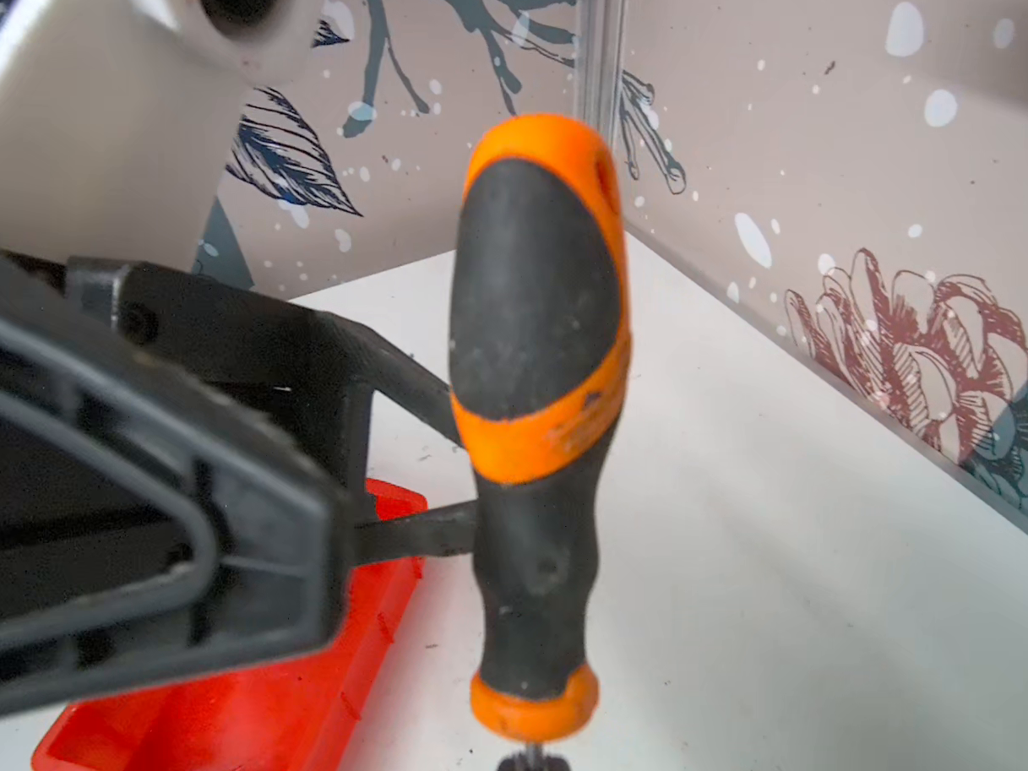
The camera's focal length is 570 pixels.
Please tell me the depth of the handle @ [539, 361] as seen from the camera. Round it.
0.07 m
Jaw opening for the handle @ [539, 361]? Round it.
0.02 m
